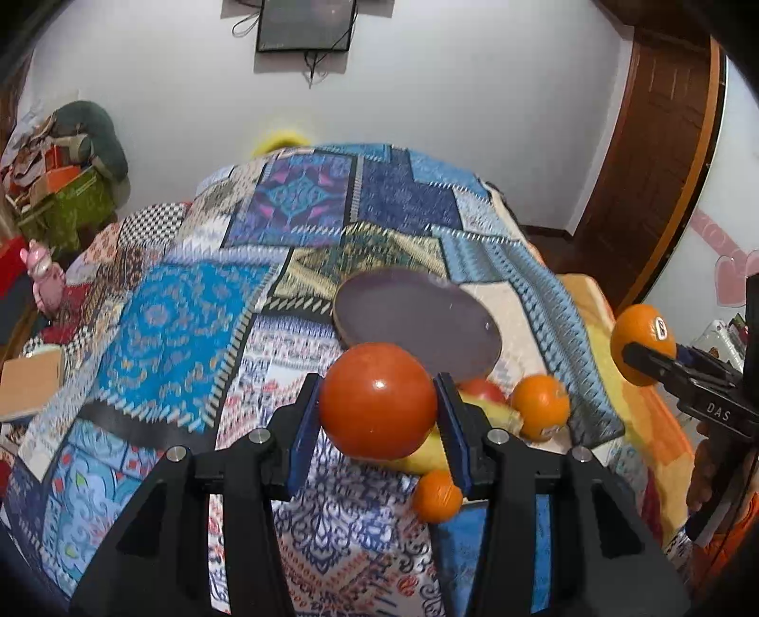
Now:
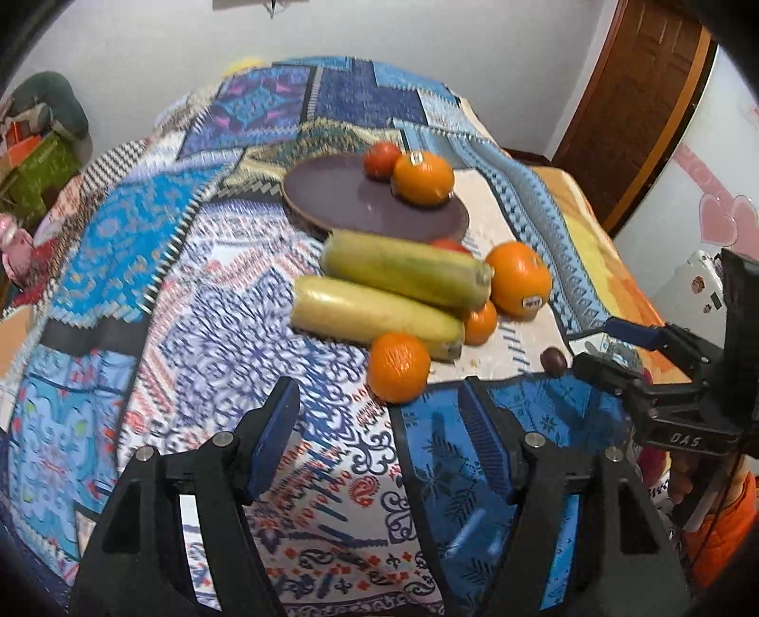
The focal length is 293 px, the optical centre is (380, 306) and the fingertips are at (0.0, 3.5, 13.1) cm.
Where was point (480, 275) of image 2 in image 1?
[512, 426]
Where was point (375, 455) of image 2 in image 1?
[416, 559]
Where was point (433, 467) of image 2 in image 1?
[460, 566]
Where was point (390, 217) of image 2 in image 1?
[431, 342]
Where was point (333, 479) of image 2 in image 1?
[386, 578]
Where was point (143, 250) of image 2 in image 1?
[199, 356]
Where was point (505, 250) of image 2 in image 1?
[532, 384]
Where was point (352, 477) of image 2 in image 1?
[399, 575]
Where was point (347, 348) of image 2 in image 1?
[396, 475]
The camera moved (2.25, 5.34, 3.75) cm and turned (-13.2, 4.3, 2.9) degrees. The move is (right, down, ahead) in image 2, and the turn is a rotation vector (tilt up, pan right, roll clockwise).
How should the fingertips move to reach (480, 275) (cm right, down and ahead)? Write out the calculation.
In image 1: (512, 426)
Lens distortion: too large to triangulate
Estimated depth ≈ 15.5 cm
Right of the camera ≈ 5.6 cm
Down from the camera ≈ -1.7 cm
Offset = (right, down, depth) - fingertips = (5.6, -1.7, 15.5) - (0.0, 3.5, 13.1) = (5.6, -5.2, 2.4) cm
Between the fingers? no
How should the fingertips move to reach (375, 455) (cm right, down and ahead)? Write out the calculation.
In image 1: (416, 559)
Lens distortion: too large to triangulate
Estimated depth ≈ 13.3 cm
Right of the camera ≈ -0.3 cm
Down from the camera ≈ 7.5 cm
Offset = (right, down, depth) - fingertips = (-0.3, 7.5, 13.3) - (0.0, 3.5, 13.1) = (-0.3, 4.0, 0.2) cm
Between the fingers? no
